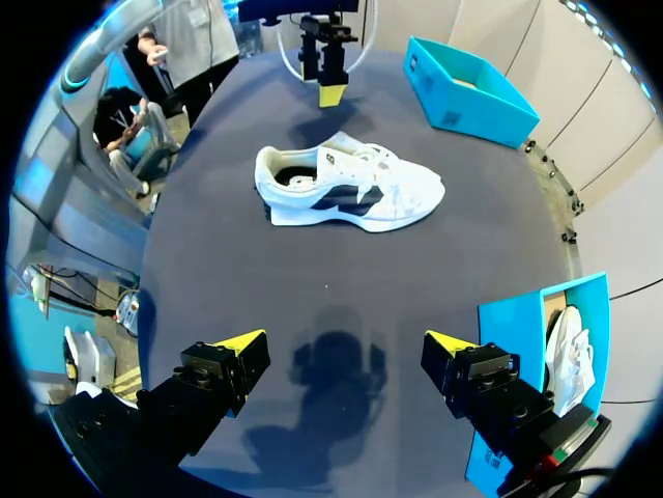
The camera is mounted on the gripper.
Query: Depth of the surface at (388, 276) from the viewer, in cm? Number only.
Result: 32.1
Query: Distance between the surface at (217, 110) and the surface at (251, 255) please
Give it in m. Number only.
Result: 0.491
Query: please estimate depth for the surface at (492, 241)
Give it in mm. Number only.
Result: 345
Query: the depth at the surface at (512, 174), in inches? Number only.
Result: 15.9
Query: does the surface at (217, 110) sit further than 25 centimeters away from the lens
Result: Yes.
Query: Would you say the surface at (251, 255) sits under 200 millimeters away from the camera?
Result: No.
